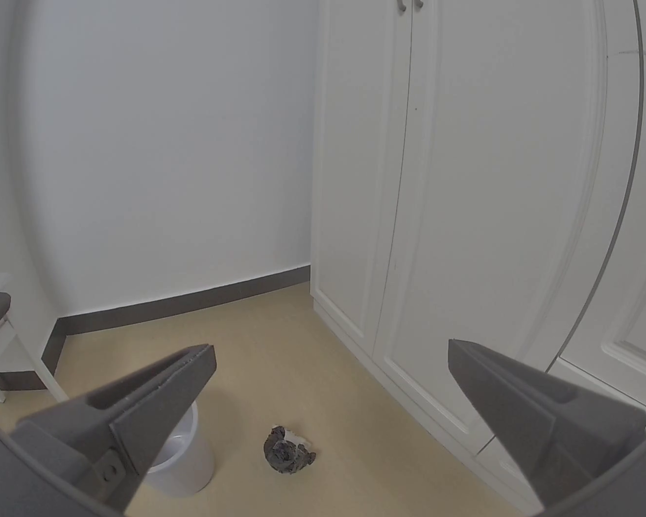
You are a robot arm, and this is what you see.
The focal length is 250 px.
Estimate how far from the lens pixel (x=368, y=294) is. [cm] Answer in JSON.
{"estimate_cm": 71.1}
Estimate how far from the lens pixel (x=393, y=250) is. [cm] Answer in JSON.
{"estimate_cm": 58.5}
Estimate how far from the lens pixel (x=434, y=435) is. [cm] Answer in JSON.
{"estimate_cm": 59.9}
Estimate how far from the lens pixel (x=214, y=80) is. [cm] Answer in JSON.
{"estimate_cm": 68.8}
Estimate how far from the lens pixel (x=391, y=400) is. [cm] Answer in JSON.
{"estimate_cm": 72.4}
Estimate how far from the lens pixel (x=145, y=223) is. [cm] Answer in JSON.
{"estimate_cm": 78.7}
